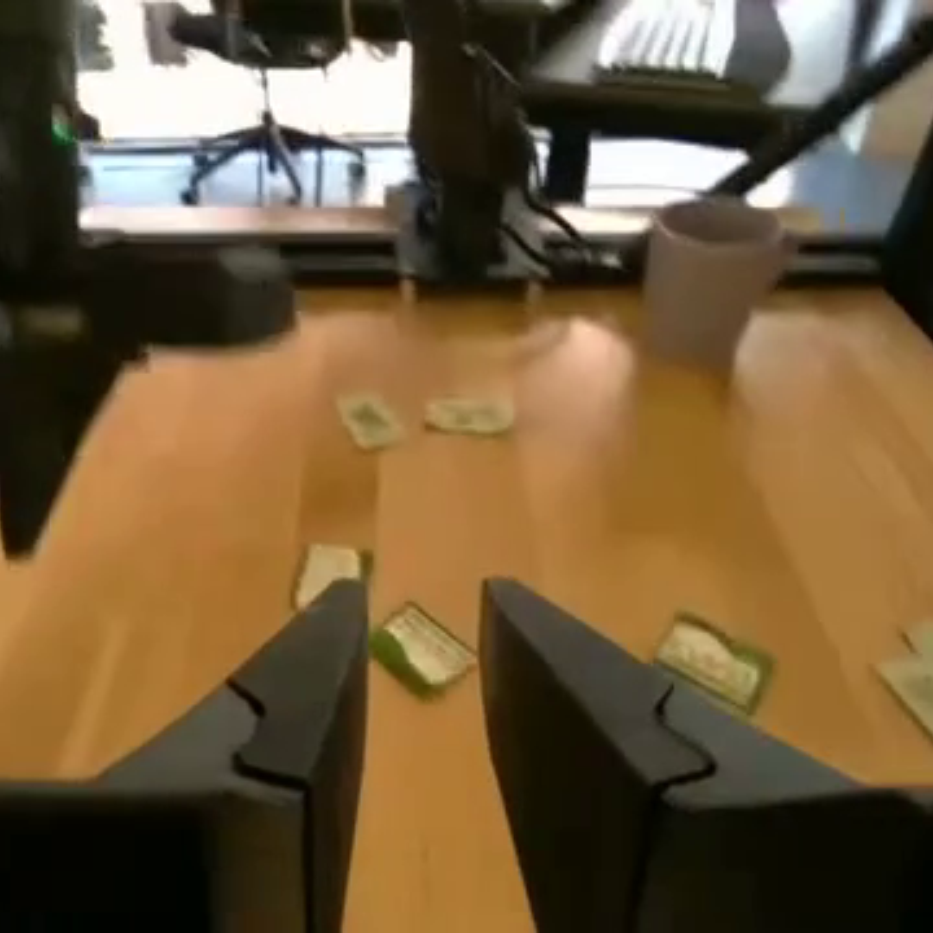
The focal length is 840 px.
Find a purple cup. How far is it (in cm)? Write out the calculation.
Pixel: (711, 270)
Edge pixels: (668, 358), (741, 198)
Apparent size = √((741 - 668)² + (358 - 198)²) = 176 px
Physical size ≈ 12.6 cm
Depth = focal length × physical size / apparent size = 840 × 12.6 / 176 = 60.1 cm
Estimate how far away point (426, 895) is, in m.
0.337
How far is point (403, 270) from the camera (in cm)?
71.8
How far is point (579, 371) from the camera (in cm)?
62.6
